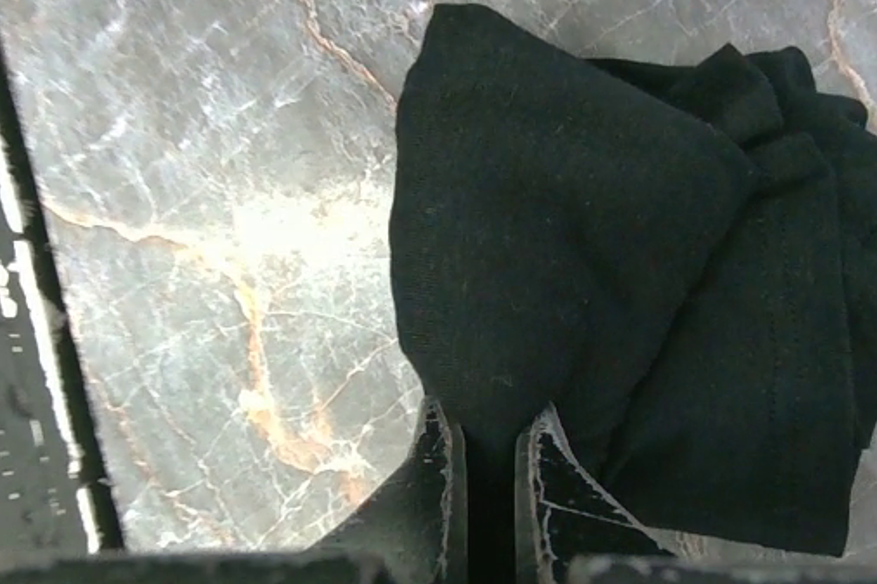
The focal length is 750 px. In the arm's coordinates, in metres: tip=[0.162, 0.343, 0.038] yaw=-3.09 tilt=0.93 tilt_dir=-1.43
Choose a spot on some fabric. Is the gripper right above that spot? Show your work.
Fabric: pixel (669, 240)
Going straight down, the gripper lands at: (514, 405)
Offset right in the image ≈ 0.034 m
Offset up in the image ≈ 0.034 m
Image right, in the arm's axes = (cos(yaw), sin(yaw)) = (cos(-3.09), sin(-3.09)) = (-0.999, -0.052)
Image up, in the arm's axes = (-sin(yaw), cos(yaw)) = (0.052, -0.999)
Move = offset right × image right + offset up × image up = 0.034 × (-0.999, -0.052) + 0.034 × (0.052, -0.999) = (-0.032, -0.036) m
New position = tip + move = (0.162, 0.343) + (-0.032, -0.036) = (0.130, 0.307) m
Length of the move = √((-0.032)² + (-0.036)²) = 0.048 m
Lined up (within 0.02 m)? 0.048 ≥ 0.02, so no
